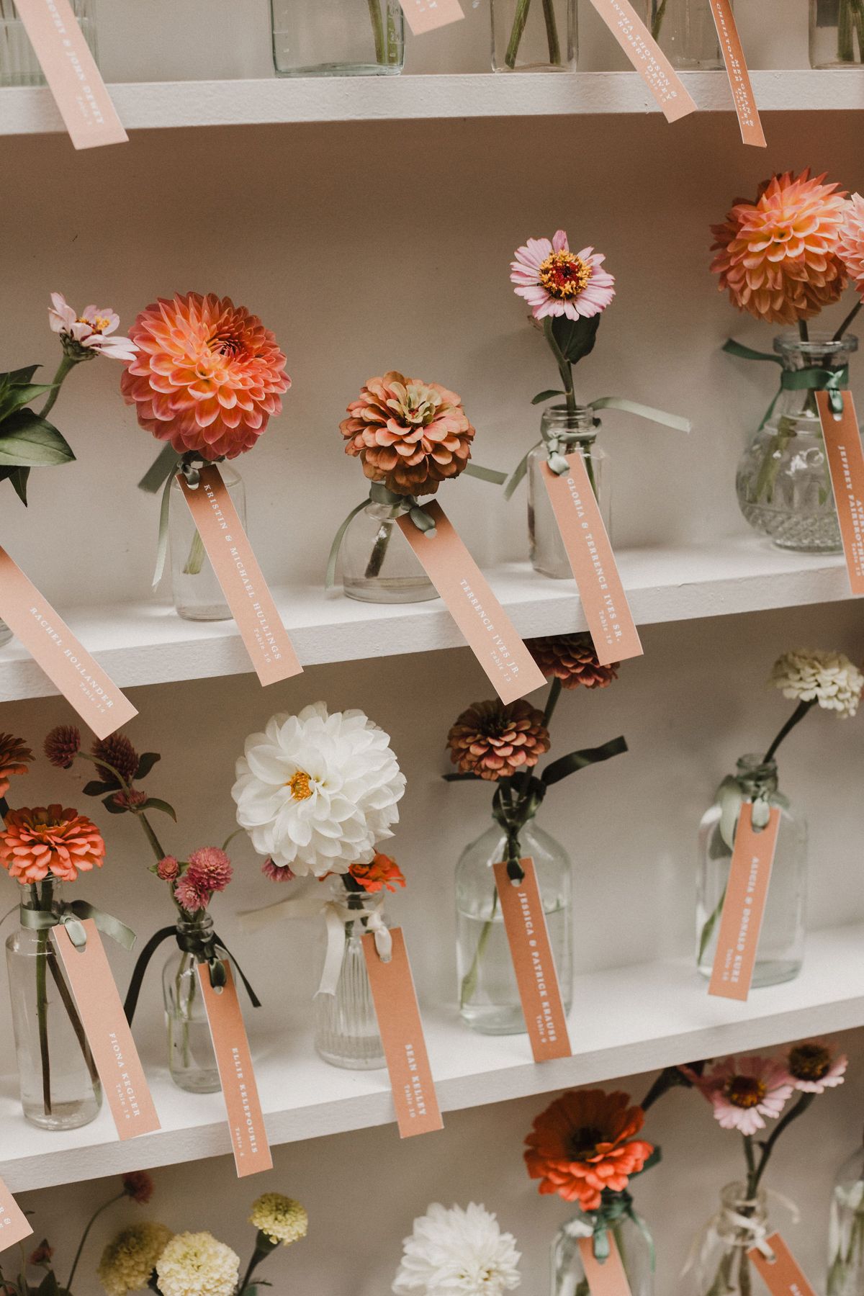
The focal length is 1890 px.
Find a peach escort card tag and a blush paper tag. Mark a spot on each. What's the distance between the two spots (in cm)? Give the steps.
Peach escort card tag: at (109, 1032), depth ≈ 96.8 cm
Blush paper tag: at (240, 578), depth ≈ 95.6 cm
Offset across the image ≈ 24.1 cm
Depth offset = 96.8 - 95.6 = 1.2 cm
Distance = sqrt(offset across the image^2 + depth offset^2) = sqrt(24.1^2 + 1.2^2) = 24.1 cm
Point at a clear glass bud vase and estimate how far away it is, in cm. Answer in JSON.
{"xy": [779, 888], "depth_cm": 114.6}
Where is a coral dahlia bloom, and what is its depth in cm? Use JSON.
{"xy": [204, 375], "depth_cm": 92.9}
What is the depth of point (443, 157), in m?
1.05
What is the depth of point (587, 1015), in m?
1.12
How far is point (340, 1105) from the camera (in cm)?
102.7
